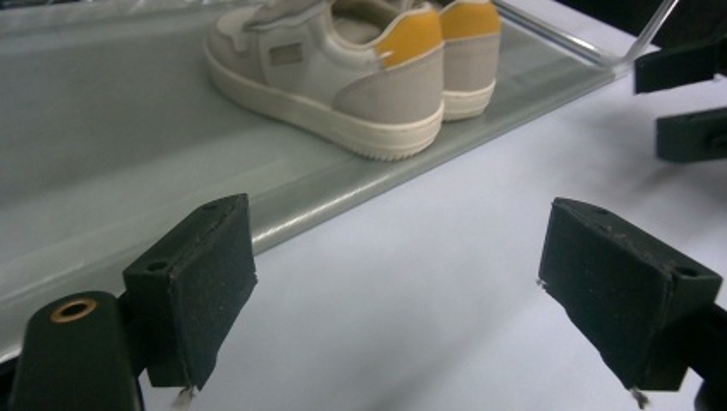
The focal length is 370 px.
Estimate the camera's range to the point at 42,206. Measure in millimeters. Somewhere near 162 mm.
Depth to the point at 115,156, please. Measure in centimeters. Its depth is about 18.7 cm.
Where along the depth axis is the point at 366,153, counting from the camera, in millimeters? 202 mm or so.
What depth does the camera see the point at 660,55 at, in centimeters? Around 22.8 cm.
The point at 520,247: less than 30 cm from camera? yes
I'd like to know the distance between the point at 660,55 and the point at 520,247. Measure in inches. Estimated: 6.4 in.
